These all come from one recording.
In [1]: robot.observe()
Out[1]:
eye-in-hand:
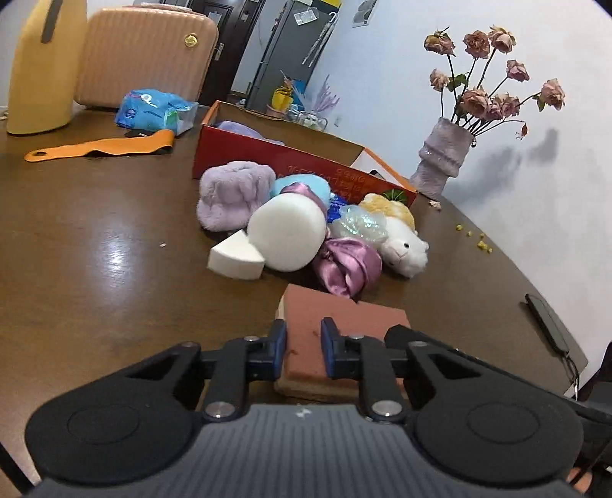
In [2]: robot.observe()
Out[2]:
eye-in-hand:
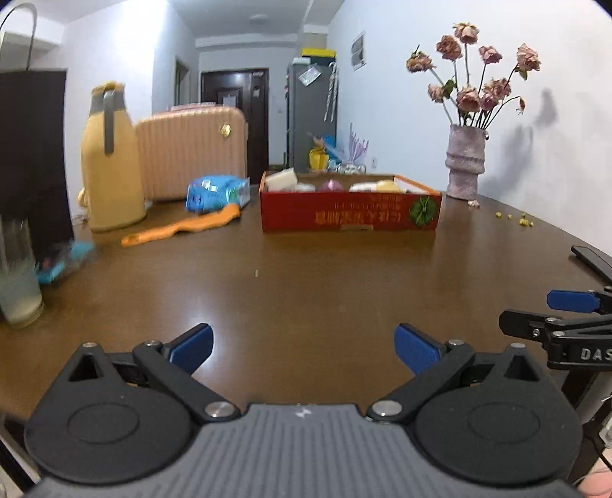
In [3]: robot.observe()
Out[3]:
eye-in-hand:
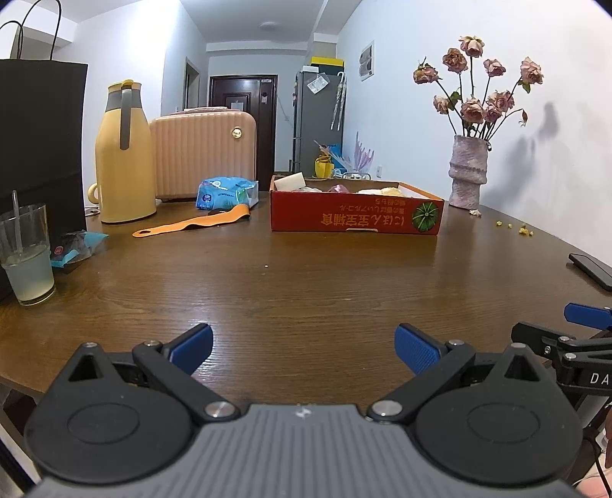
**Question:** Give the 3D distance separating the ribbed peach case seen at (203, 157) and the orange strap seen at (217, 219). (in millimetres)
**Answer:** 235mm

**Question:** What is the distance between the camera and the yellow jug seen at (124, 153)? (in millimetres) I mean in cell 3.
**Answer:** 455mm

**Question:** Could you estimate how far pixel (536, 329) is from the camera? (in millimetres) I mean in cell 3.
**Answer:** 136mm

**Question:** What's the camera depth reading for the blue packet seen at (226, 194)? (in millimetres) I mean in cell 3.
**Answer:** 592mm

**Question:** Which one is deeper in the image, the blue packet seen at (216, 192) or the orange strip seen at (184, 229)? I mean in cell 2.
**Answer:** the blue packet

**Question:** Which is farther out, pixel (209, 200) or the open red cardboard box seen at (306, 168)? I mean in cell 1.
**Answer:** the open red cardboard box seen at (306, 168)

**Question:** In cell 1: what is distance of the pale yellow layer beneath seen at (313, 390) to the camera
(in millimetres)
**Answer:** 134mm

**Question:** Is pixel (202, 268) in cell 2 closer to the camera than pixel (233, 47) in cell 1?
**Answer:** yep

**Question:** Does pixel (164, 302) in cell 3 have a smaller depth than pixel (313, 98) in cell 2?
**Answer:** yep

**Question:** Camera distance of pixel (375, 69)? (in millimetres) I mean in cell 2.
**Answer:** 1758mm

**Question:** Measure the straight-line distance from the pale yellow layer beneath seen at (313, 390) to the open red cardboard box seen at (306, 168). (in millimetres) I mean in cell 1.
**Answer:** 273mm

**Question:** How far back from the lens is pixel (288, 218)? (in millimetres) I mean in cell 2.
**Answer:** 448mm

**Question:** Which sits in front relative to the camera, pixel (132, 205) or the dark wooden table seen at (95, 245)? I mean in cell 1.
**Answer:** the dark wooden table seen at (95, 245)

